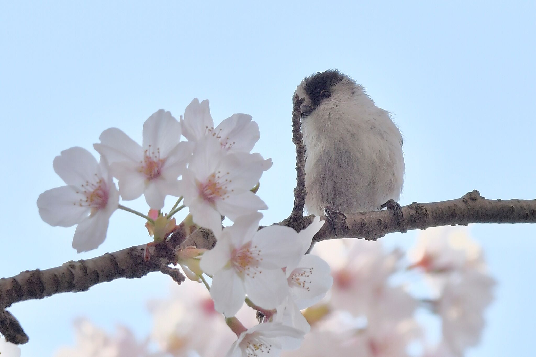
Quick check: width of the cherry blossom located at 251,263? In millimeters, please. 42 mm, roughly.
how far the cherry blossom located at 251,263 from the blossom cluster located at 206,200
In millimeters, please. About 31 mm apart.
